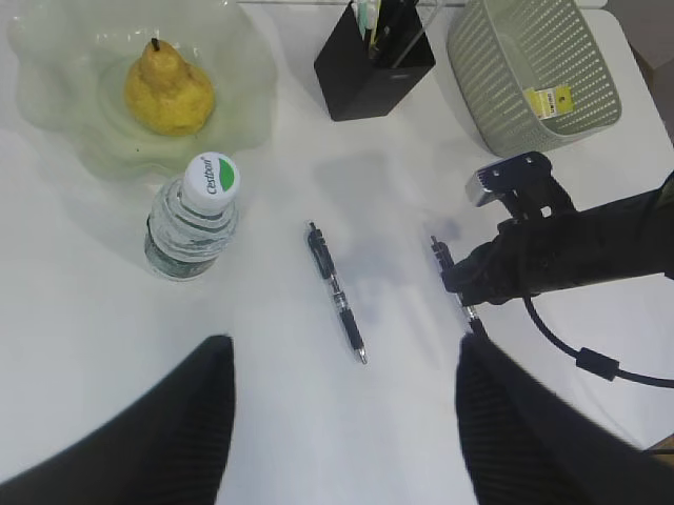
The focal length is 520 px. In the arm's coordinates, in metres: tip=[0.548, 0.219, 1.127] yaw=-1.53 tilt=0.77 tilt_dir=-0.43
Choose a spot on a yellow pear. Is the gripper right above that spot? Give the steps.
Yellow pear: at (170, 95)
Spot straight below the gripper: (172, 389)
Error right in the picture ≈ -0.031 m
Error up in the picture ≈ 0.236 m
Picture right, in the arm's axes = (cos(yaw), sin(yaw)) = (cos(-1.53), sin(-1.53)) = (0.041, -0.999)
Picture up, in the arm's axes = (-sin(yaw), cos(yaw)) = (0.999, 0.041)
Move = error right · picture right + error up · picture up = -0.031 · (0.041, -0.999) + 0.236 · (0.999, 0.041) = (0.234, 0.041) m
New position = tip + move = (0.548, 0.219) + (0.234, 0.041) = (0.782, 0.260) m
Distance to move = √(0.234² + 0.041²) = 0.238 m
Lined up (within 0.02 m)? 0.238 ≥ 0.02, so no
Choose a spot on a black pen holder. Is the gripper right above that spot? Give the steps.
Black pen holder: at (359, 88)
Spot straight below the gripper: (172, 389)
Error right in the picture ≈ 0.143 m
Error up in the picture ≈ 0.284 m
Picture right, in the arm's axes = (cos(yaw), sin(yaw)) = (cos(-1.53), sin(-1.53)) = (0.041, -0.999)
Picture up, in the arm's axes = (-sin(yaw), cos(yaw)) = (0.999, 0.041)
Move = error right · picture right + error up · picture up = 0.143 · (0.041, -0.999) + 0.284 · (0.999, 0.041) = (0.290, -0.131) m
New position = tip + move = (0.548, 0.219) + (0.290, -0.131) = (0.838, 0.088) m
Distance to move = √(0.290² + (-0.131)²) = 0.318 m
Lined up (within 0.02 m)? 0.318 ≥ 0.02, so no
